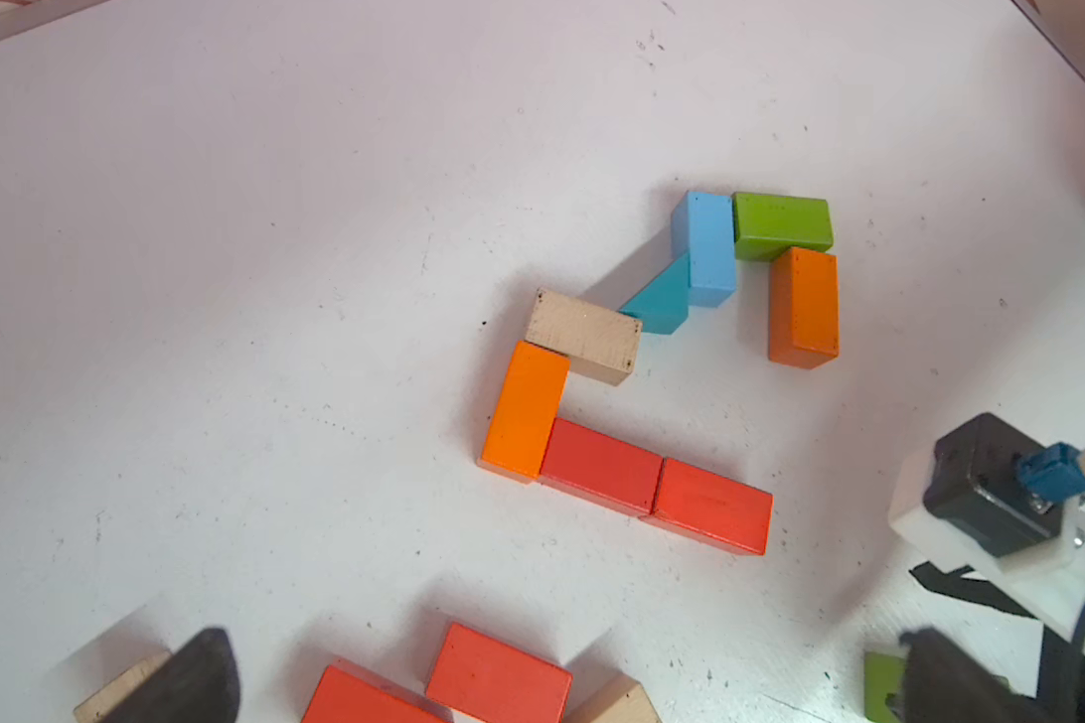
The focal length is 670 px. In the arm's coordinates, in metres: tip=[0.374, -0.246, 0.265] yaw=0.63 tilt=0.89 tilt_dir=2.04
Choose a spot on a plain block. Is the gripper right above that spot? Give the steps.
Plain block: pixel (492, 681)
Spot straight below the gripper: (454, 616)
Offset right in the image ≈ 0.017 m
Offset up in the image ≈ -0.023 m
Image right, in the arm's axes = (cos(yaw), sin(yaw)) = (cos(0.63), sin(0.63)) = (0.808, 0.589)
Image up, in the arm's axes = (-sin(yaw), cos(yaw)) = (-0.589, 0.808)
Move = offset right × image right + offset up × image up = 0.017 × (0.808, 0.589) + (-0.023) × (-0.589, 0.808) = (0.027, -0.009) m
Goal = tip + move = (0.374, -0.246) + (0.027, -0.009) = (0.401, -0.255) m
Length of the move = √(0.027² + (-0.009)²) = 0.028 m
Lined up (within 0.02 m)? 0.028 ≥ 0.02, so no
